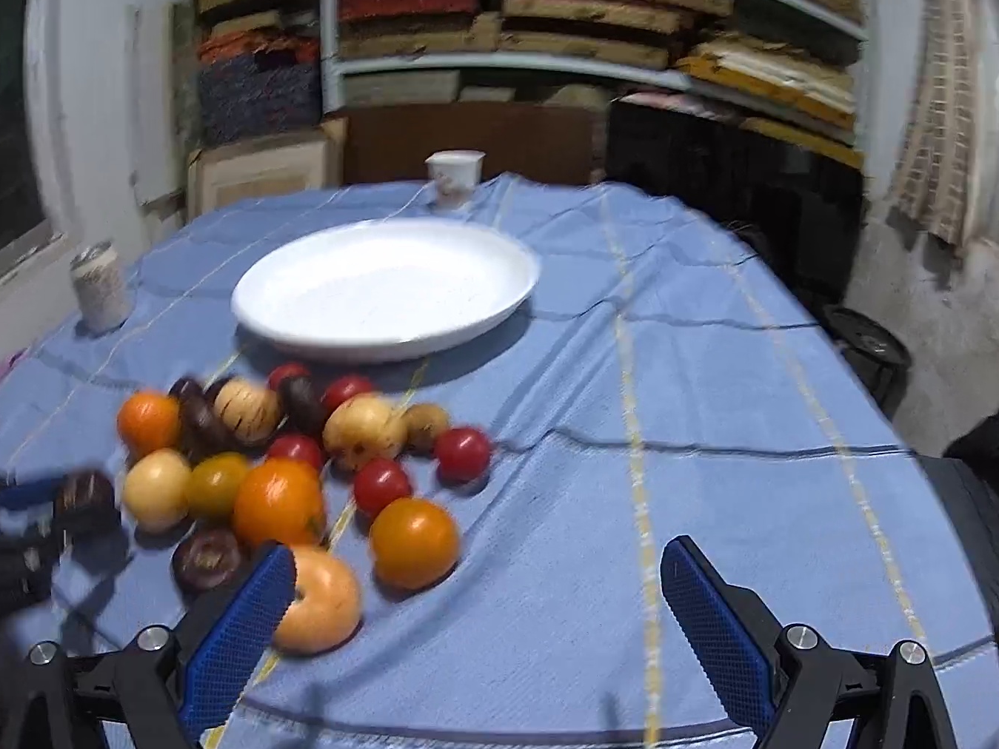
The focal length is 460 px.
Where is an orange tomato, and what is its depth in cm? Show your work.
Position in the image: (413, 532)
Opposite edges: (408, 497), (422, 587)
Span in the image = sqrt((422 - 408)^2 + (587 - 497)^2) = 91 px
True span: about 3.7 cm
Distance = focal length * true span / span in the image = 460 * 3.7 / 91 = 18.7 cm
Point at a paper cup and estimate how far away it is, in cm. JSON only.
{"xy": [455, 172], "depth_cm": 56.4}
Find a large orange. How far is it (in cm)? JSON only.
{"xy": [278, 502], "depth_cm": 17.3}
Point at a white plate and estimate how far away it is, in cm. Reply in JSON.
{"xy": [368, 291], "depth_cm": 39.0}
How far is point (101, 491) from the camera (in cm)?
16.0
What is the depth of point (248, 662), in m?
0.08
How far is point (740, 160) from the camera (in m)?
1.10
